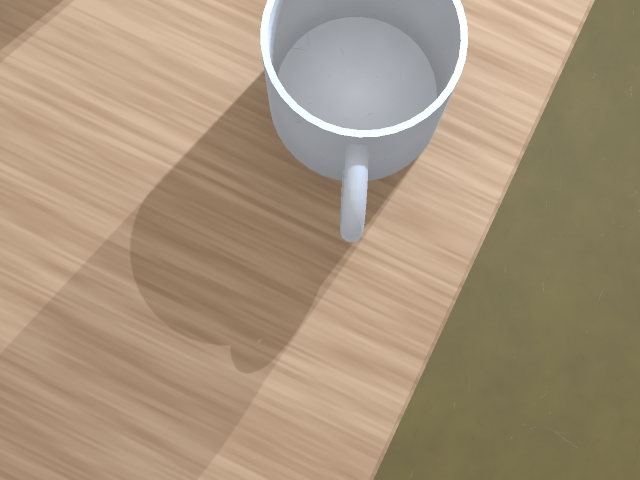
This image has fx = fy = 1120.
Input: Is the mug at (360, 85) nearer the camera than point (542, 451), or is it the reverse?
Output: The nearer one is the mug at (360, 85).
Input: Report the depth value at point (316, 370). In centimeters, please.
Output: That's 53.4 cm.
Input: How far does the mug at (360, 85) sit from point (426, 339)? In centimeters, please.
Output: Straight line: 12.8 cm.
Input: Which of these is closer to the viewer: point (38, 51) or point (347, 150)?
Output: The nearer one is point (347, 150).
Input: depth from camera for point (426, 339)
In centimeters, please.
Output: About 53.6 cm.
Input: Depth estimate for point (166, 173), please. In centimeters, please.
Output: About 54.7 cm.
